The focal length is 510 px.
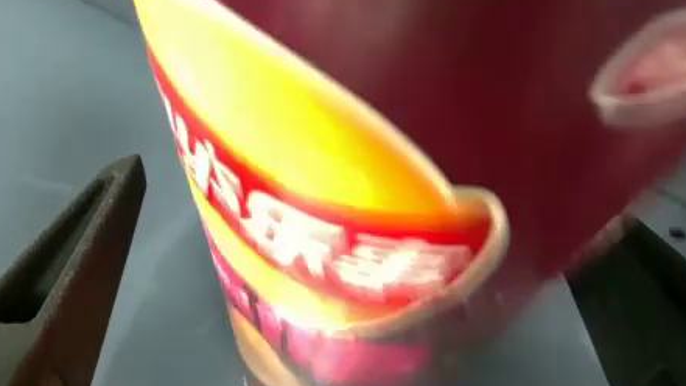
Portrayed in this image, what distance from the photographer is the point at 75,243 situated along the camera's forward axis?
0.287 ft

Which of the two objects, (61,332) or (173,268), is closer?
(61,332)

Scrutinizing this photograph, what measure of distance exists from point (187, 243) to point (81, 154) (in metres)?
0.084

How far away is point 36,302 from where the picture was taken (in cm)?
8.0

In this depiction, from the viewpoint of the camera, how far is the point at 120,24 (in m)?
0.324

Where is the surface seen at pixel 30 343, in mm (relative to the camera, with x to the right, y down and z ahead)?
(-44, 21, 69)

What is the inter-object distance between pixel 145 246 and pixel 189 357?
58mm

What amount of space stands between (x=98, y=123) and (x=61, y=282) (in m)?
0.222

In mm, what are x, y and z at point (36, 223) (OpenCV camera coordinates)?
(-147, 15, 234)

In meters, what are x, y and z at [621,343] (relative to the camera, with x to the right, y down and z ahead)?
(0.048, 0.026, 0.093)

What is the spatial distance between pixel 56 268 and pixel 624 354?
99mm

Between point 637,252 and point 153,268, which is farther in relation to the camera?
point 153,268

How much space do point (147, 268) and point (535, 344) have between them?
164 millimetres

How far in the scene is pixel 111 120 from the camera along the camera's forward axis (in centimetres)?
27.6

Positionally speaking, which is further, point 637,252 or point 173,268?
point 173,268

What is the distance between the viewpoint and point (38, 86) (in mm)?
288

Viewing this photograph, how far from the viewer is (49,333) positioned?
0.073 metres

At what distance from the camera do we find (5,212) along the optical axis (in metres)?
0.237

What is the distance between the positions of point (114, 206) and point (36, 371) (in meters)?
0.036

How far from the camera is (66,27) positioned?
31.8 cm

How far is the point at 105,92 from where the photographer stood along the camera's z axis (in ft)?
0.948
